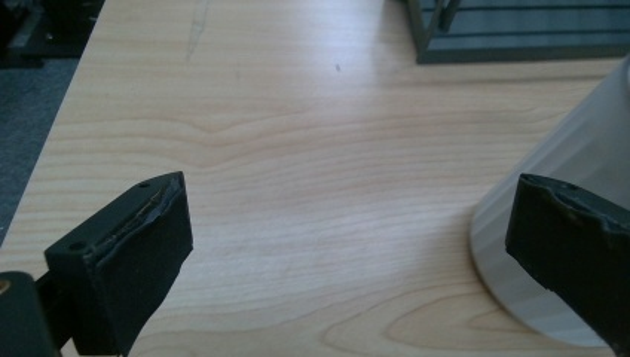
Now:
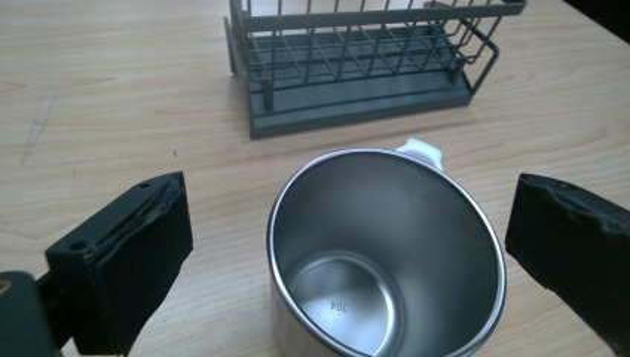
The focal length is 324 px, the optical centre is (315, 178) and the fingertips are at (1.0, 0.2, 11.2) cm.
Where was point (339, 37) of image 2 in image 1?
out of view
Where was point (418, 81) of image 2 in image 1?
[616, 17]
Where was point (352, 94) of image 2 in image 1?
[536, 25]
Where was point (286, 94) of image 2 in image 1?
[461, 16]
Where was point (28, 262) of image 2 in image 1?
[205, 154]
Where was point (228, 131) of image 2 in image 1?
[392, 52]
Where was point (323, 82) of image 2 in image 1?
[503, 7]
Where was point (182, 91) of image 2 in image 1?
[337, 7]
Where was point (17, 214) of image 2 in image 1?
[188, 107]
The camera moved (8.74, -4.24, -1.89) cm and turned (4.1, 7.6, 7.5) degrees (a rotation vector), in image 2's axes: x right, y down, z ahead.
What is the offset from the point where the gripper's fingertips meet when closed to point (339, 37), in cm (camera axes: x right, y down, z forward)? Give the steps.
Same point in image 1: out of view, so can't triangulate
Estimated depth ≈ 33.1 cm
Right of the camera = (x − centre x) × depth / focal length = (339 − 315) × 33.1 / 324 = 2.5 cm
Down from the camera = (y − centre y) × depth / focal length = (37 − 178) × 33.1 / 324 = -14.4 cm
From the fingertips = (right, down, depth) − fingertips = (2.5, -14.4, 33.1) − (1.0, 0.2, 11.2) = (1.5, -14.6, 21.9) cm
If I closed now, would that point be between the fingertips? no
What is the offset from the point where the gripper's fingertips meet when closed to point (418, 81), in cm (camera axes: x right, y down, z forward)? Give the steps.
Same point in image 1: (616, 17)
Lens distortion: small
Corrected for the turn = (616, 17) rotated by (-4.1, -7.6, -7.5) degrees = (518, 29)
Disparity in x = 518 − 418 = 100 px
Pixels from centre = 518 − 315 = 203 px
Depth = (focal length × move right − pixels from centre × move ahead) / disparity = (324 × 8.74 − 203 × (-1.89)) / 100 = (2831.76 − (-383.67)) / 100 = 3215.43 / 100 = 32.2 cm
Right of the camera = (x − centre x) × depth / focal length = (418 − 315) × 32.2 / 324 = 10.2 cm
Down from the camera = (y − centre y) × depth / focal length = (81 − 178) × 32.2 / 324 = -9.6 cm
From the fingertips = (right, down, depth) − fingertips = (10.2, -9.6, 32.2) − (1.0, 0.2, 11.2) = (9.2, -9.8, 21.0) cm
If I closed now, would that point be between the fingertips? no
